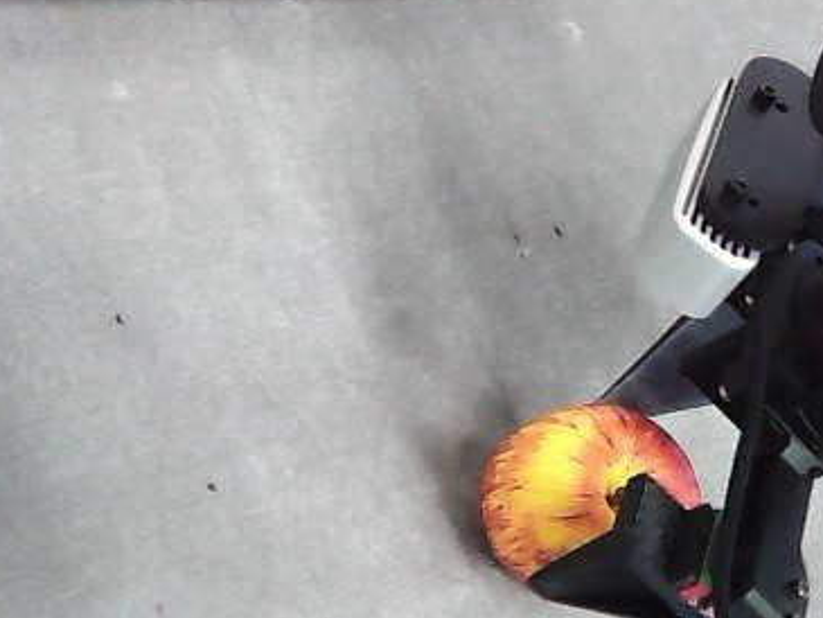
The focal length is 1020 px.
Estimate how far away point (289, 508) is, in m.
0.38
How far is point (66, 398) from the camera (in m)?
0.36
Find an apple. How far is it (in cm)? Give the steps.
Location: (555, 479)
Edges: (484, 520), (672, 438)
Apparent size = √((672 − 484)² + (520 − 438)²) = 205 px
Physical size ≈ 7.2 cm
Distance = focal length × physical size / apparent size = 1020 × 7.2 / 205 = 35.8 cm
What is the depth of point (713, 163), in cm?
27.0
